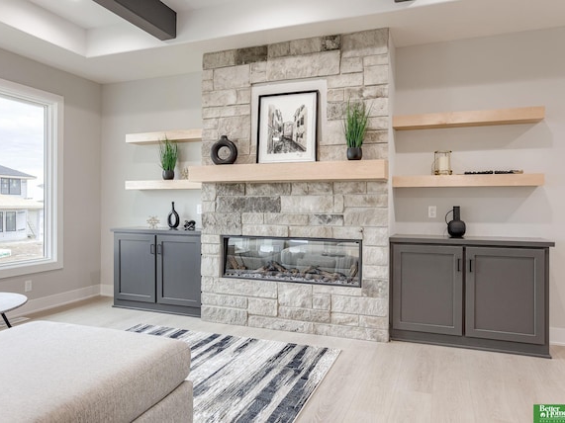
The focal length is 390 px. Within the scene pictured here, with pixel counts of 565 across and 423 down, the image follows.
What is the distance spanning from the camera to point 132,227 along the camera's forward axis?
470 centimetres

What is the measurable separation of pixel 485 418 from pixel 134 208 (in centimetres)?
436

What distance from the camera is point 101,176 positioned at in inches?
207

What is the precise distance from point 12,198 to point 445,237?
4473 mm

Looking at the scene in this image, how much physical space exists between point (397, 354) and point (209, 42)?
10.9ft

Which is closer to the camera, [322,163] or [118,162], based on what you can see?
[322,163]

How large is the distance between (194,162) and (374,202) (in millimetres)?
2315

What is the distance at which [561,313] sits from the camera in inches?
134

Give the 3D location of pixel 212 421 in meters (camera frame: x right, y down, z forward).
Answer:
(-0.38, 1.15, 2.14)

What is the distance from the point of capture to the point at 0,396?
48.8 inches

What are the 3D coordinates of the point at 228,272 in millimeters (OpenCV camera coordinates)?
(-562, 629, 4055)

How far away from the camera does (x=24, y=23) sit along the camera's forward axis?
359 centimetres

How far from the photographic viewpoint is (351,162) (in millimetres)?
3301

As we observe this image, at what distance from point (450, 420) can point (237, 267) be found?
2.42m

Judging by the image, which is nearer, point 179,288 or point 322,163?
point 322,163

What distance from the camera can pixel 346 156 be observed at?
3.53 meters

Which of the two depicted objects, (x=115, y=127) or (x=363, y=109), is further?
(x=115, y=127)

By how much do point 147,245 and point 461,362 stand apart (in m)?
3.26

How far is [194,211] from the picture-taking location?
471 cm

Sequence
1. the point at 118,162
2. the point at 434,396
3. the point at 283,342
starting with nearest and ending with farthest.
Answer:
1. the point at 434,396
2. the point at 283,342
3. the point at 118,162

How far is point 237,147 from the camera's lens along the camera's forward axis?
397 centimetres

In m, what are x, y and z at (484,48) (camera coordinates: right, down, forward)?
(1.88, -1.52, 3.62)

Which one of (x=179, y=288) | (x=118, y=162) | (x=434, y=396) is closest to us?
(x=434, y=396)
